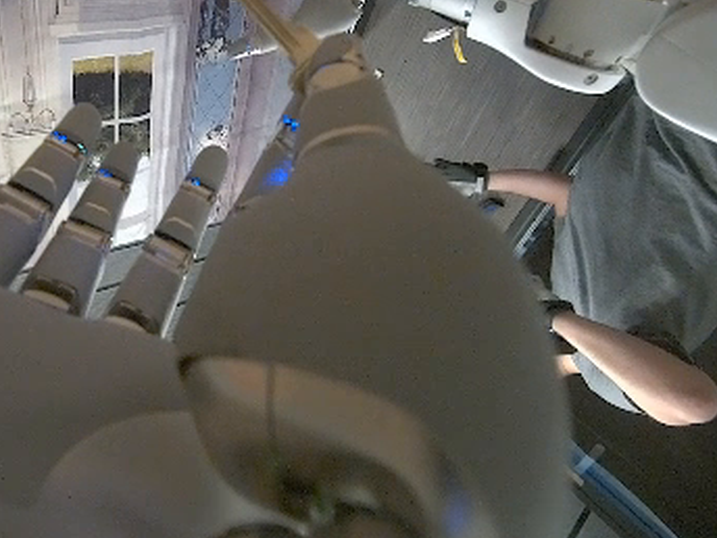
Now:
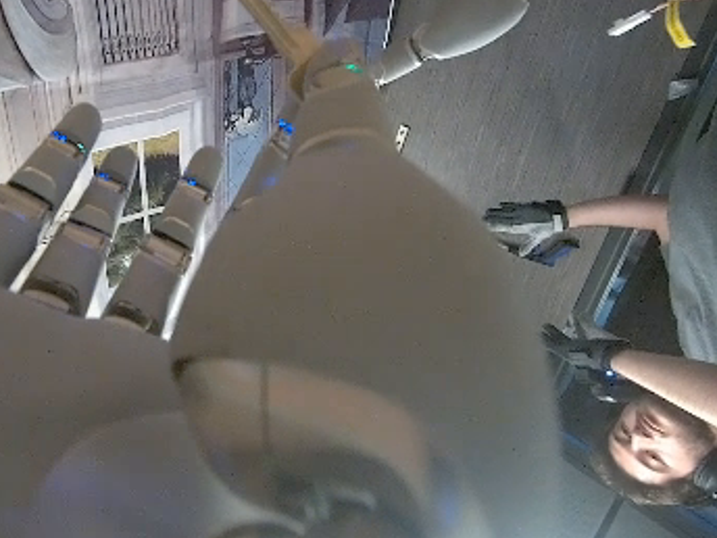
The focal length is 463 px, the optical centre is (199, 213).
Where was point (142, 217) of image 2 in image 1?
[114, 125]
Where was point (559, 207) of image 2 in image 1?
[484, 171]
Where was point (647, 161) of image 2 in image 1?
[576, 141]
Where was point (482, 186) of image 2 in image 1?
[436, 138]
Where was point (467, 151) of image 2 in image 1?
[430, 104]
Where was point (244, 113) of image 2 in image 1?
[216, 43]
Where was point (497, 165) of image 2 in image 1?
[452, 123]
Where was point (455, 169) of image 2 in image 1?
[416, 120]
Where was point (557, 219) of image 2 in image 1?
[480, 181]
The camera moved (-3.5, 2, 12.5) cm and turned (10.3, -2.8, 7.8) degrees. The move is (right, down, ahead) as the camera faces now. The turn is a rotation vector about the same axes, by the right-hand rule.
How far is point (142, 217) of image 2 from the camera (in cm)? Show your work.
Match in image 1: (114, 125)
Lens distortion: small
Without the rotation = (114, 125) rotated by (-10.3, 2.8, -7.8) degrees = (133, 220)
Disparity in x = 133 - 142 = -9 px, too small to triangulate
Estimated depth ≈ 81.6 cm
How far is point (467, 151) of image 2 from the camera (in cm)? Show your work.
Match in image 1: (430, 104)
Lens distortion: small, but non-square pixels can throw off triangulation
Estimated depth ≈ 178.3 cm
